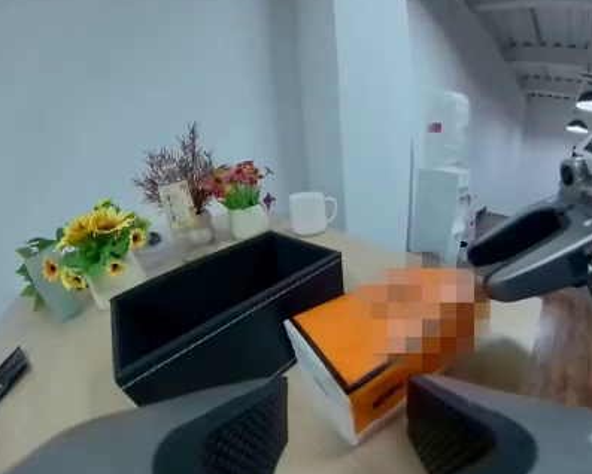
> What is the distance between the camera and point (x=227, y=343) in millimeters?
150 mm
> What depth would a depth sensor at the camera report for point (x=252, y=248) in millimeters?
289 mm
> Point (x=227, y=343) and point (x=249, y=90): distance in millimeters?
1018 mm
